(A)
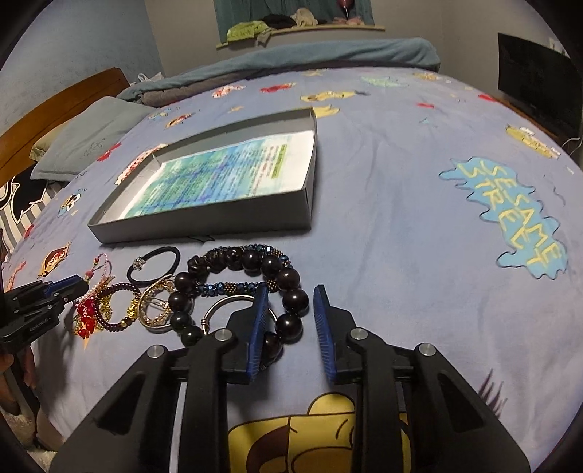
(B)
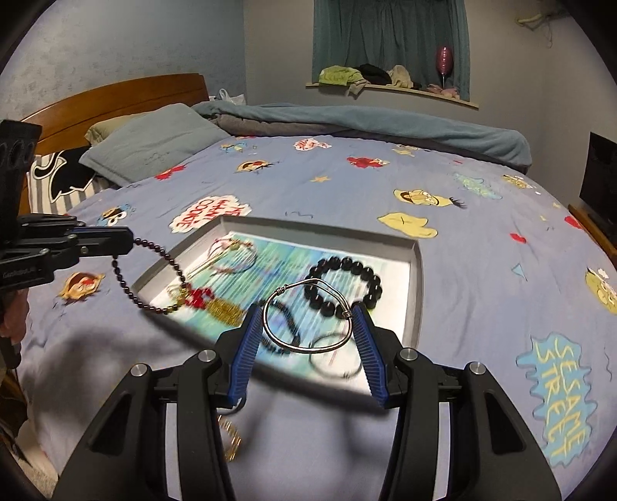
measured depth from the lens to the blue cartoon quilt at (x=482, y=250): 11.1 inches.
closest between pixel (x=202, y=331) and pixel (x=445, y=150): Pixel (x=202, y=331).
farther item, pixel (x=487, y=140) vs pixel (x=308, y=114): Pixel (x=308, y=114).
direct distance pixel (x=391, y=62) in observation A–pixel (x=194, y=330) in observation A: 47.3 inches.
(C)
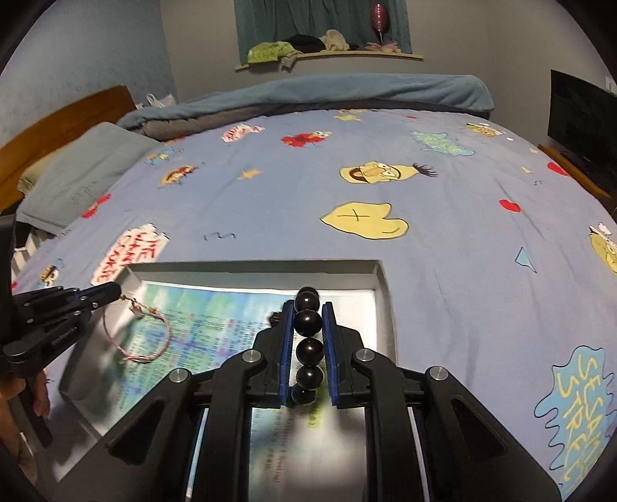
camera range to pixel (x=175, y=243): 12.0 inches.
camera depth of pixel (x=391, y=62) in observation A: 28.6 inches.
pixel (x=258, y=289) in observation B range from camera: 10.4 inches.
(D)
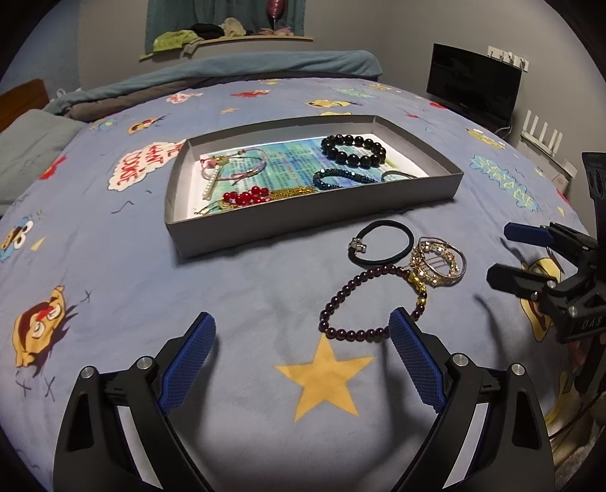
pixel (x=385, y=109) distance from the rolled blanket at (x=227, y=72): 30.6 inches.
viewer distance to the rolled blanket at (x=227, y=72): 31.6 inches.
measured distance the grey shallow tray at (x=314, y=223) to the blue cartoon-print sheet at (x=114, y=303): 6.8 inches.
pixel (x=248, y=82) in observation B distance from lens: 76.7 inches.
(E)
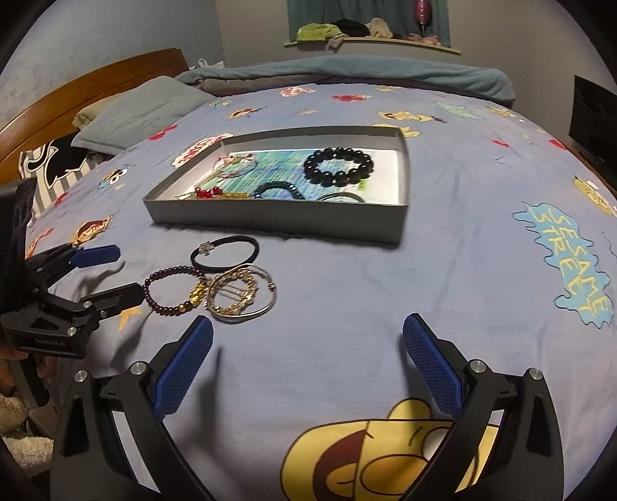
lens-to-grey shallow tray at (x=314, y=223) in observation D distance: 7.2 inches.
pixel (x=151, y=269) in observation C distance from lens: 9.1 inches.
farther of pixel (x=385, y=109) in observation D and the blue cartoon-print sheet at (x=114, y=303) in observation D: Pixel (x=385, y=109) in observation D.
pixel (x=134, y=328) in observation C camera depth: 7.9 inches.
